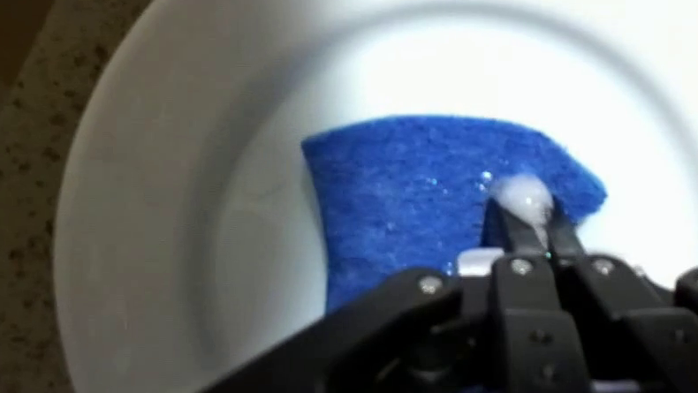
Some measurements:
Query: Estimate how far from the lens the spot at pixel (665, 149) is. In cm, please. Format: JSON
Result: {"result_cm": 17.2}
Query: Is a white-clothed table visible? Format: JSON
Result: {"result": false}
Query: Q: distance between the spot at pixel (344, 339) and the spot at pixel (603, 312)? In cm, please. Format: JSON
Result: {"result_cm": 4.5}
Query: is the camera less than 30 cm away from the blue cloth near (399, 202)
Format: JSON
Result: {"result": true}
